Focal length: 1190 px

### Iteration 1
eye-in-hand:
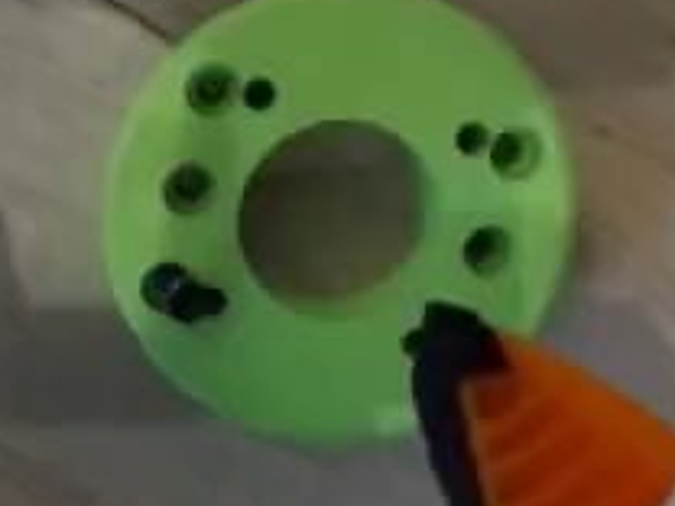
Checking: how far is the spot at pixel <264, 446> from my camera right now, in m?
about 0.249 m
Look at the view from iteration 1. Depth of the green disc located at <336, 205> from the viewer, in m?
about 0.238 m

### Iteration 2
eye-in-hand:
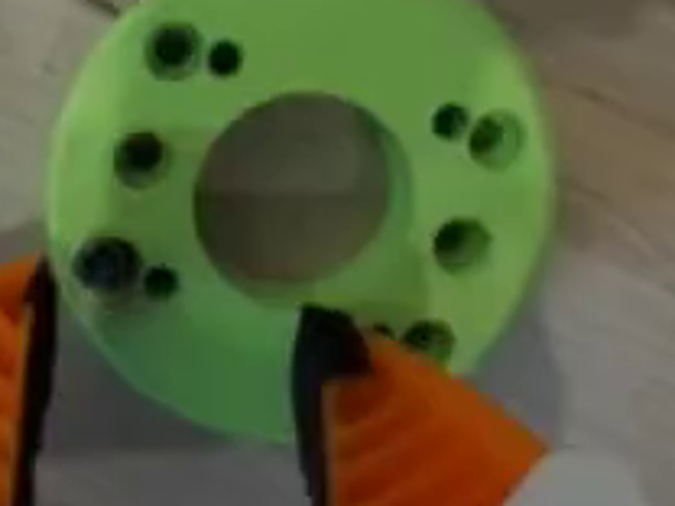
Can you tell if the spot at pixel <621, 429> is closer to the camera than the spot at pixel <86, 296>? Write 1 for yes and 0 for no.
0

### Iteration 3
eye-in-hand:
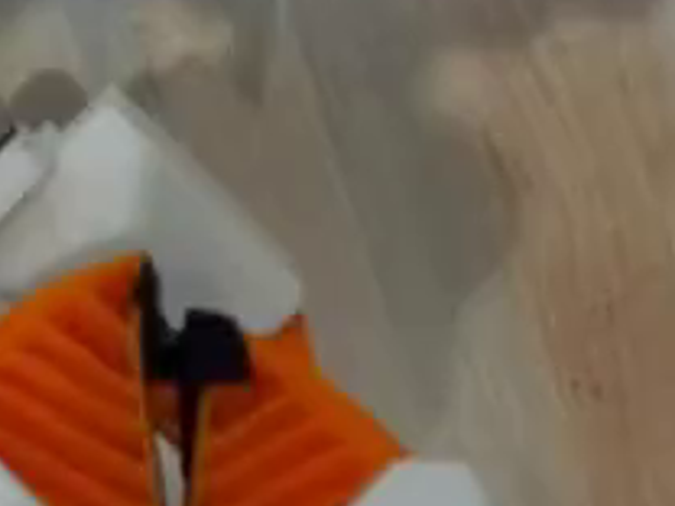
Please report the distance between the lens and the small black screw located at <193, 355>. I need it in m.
about 0.175 m
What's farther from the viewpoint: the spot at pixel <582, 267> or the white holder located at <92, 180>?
the spot at pixel <582, 267>
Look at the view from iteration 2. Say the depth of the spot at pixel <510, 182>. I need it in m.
about 0.222 m

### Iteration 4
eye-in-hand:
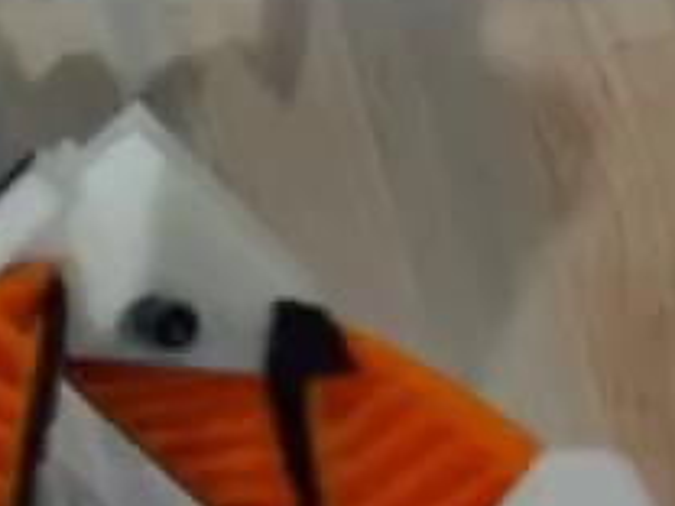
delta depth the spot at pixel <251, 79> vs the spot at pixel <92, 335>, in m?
about 0.164 m

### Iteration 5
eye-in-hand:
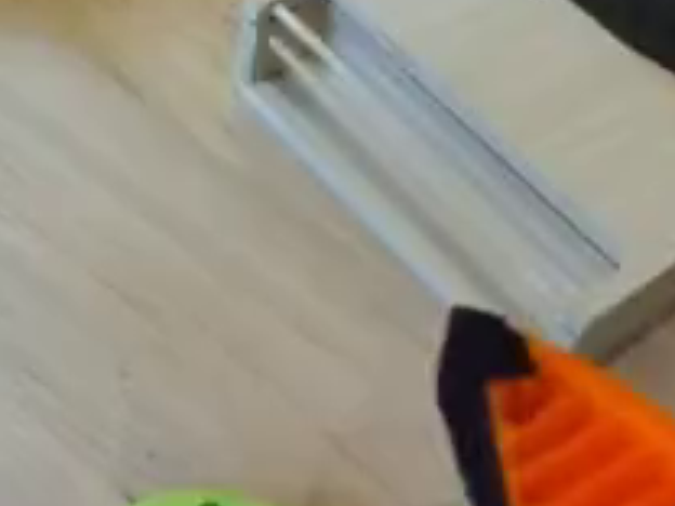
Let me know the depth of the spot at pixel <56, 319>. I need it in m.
about 0.430 m
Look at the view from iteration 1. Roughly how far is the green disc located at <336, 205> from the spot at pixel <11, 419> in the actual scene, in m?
about 0.080 m
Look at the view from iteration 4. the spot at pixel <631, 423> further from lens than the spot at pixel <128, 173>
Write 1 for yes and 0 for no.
1

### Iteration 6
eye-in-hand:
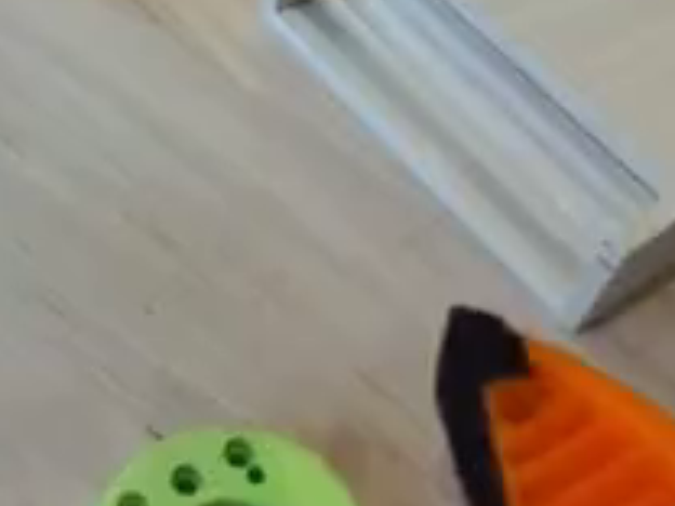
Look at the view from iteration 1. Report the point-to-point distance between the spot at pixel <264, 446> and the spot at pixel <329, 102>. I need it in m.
about 0.076 m
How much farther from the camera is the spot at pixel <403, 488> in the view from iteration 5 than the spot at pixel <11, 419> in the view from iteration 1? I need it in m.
0.178 m
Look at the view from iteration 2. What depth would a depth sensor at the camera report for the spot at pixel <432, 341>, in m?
about 0.220 m
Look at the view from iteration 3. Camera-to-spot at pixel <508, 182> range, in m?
about 0.391 m
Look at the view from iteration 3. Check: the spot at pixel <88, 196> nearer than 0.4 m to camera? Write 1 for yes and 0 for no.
1
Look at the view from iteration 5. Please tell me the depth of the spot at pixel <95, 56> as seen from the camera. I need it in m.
about 0.507 m
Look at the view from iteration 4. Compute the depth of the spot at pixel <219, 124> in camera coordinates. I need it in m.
about 0.366 m
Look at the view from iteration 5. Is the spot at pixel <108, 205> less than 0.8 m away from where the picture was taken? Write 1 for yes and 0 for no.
1
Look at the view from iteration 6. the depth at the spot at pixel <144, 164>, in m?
about 0.450 m
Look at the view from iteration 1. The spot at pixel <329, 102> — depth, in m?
about 0.218 m
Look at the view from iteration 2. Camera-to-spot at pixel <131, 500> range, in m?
about 0.232 m
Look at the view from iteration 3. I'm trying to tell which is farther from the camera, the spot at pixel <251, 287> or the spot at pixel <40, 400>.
the spot at pixel <251, 287>
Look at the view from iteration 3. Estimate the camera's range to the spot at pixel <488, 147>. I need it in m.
about 0.388 m
